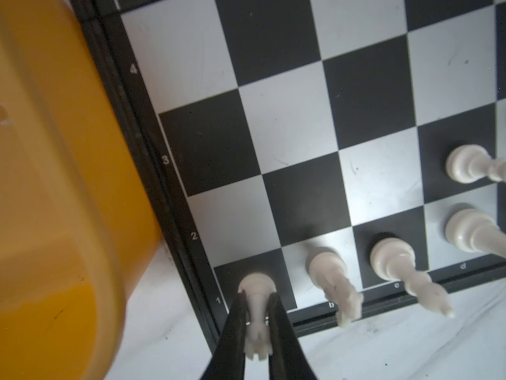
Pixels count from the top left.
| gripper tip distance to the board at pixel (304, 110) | 3 inches |
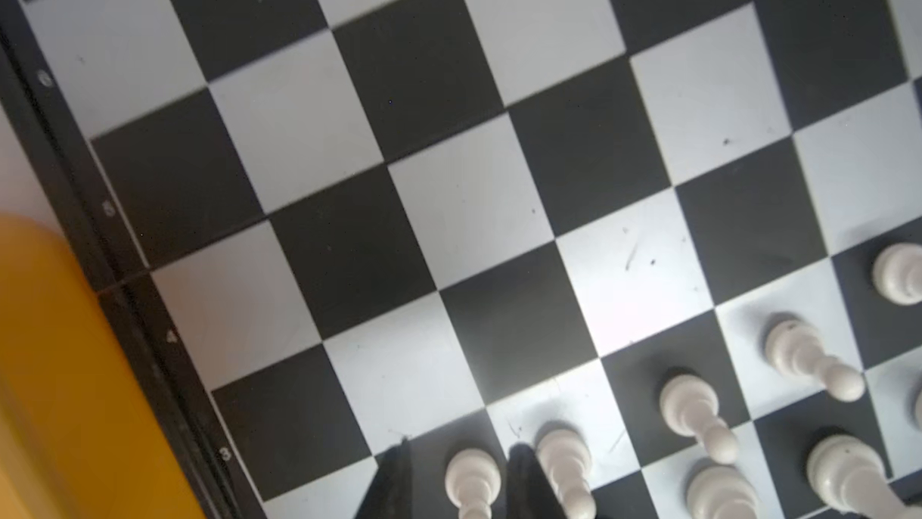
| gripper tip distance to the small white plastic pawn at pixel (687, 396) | 3 inches |
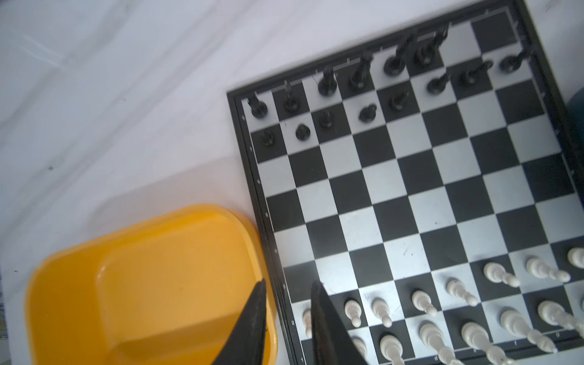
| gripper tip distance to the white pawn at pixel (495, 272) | 8 inches |
